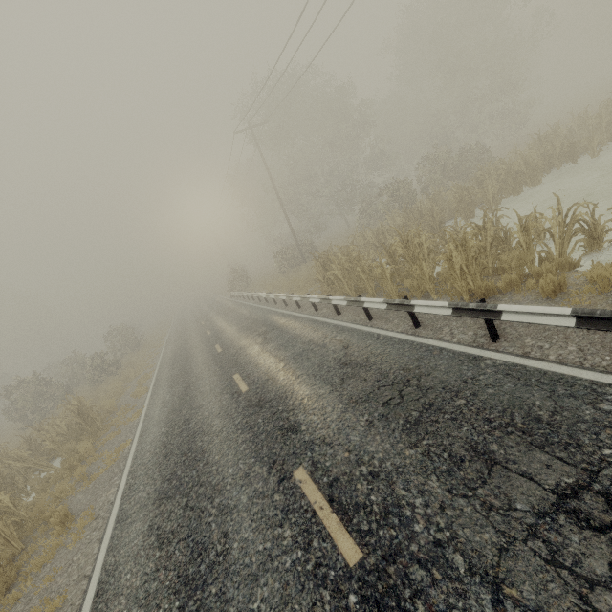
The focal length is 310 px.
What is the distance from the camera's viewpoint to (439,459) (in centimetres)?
379

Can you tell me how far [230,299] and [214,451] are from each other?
26190 mm

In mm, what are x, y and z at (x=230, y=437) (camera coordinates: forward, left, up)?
(6730, 1651, -2892)

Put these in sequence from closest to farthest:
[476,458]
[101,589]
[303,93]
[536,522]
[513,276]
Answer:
[536,522] → [476,458] → [101,589] → [513,276] → [303,93]

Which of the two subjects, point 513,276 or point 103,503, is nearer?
point 513,276

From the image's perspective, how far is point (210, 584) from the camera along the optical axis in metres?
3.82

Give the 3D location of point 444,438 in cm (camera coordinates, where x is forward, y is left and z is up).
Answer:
(404, -183, -175)

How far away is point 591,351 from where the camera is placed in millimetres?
4426

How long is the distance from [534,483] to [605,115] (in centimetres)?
2090

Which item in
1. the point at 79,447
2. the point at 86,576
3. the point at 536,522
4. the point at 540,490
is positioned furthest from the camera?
the point at 79,447

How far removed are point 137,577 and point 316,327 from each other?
7553 mm

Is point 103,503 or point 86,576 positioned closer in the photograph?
point 86,576

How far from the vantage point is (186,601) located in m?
3.80

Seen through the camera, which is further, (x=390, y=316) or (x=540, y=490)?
(x=390, y=316)

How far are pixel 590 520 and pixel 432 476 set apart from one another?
1392 millimetres

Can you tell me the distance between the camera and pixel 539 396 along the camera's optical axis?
3969 millimetres

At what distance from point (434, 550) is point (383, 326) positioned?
5.88 m

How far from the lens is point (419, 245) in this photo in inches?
374

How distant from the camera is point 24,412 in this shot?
21.6 m

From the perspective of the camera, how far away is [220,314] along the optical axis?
82.9 feet

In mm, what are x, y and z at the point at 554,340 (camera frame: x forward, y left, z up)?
(4965, -4026, -566)

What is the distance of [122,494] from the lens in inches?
279

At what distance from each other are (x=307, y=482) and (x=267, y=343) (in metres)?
7.36
